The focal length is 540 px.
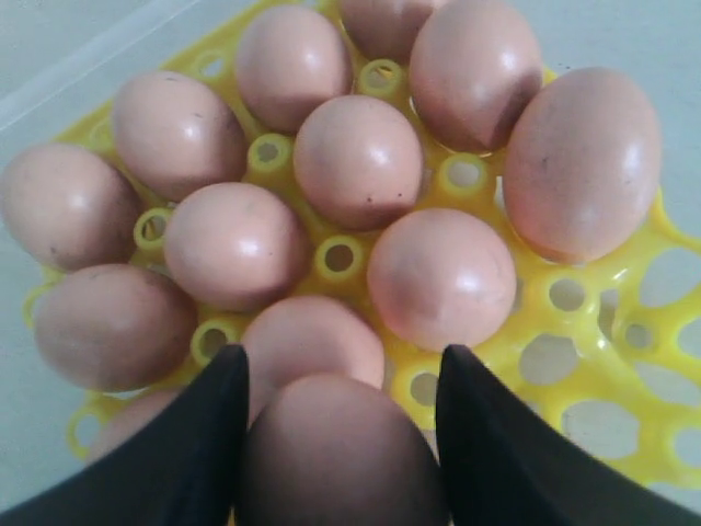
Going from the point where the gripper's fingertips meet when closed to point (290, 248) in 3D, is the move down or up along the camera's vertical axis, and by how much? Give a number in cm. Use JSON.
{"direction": "up", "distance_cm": 3.0}

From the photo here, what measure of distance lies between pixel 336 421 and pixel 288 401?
0.035 feet

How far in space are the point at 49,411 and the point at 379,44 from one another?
197 millimetres

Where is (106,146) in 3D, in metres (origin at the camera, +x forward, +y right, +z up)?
(0.211, -0.094, 0.037)

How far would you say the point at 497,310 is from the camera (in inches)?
6.04

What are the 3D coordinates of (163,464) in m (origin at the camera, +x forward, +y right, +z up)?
(0.072, -0.024, -0.029)

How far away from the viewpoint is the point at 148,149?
18.6cm

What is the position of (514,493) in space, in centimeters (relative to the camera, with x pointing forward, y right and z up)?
(6.7, 2.0, -3.1)

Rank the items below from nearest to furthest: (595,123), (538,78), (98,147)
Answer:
(595,123) < (538,78) < (98,147)

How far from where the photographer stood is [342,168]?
0.165 m

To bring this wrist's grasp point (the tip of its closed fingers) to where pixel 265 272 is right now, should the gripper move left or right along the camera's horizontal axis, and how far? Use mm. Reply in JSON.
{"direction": "left", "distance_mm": 25}

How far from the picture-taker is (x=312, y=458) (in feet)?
0.302

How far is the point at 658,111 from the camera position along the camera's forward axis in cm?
22.3

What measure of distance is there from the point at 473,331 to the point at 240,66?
0.122 meters

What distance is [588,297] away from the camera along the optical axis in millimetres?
159

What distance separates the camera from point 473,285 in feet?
0.489

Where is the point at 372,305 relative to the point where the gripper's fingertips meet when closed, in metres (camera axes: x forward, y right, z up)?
(0.049, 0.008, 0.012)

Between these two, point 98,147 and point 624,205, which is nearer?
point 624,205

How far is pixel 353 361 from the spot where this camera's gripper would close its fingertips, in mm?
32

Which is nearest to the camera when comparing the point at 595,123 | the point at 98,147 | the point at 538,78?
the point at 595,123

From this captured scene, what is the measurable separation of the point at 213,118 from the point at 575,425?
164 millimetres

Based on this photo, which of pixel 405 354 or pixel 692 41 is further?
pixel 692 41

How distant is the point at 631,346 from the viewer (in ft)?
0.632

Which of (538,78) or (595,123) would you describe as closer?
(595,123)

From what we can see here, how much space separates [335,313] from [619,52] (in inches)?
6.89

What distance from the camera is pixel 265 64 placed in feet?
0.612
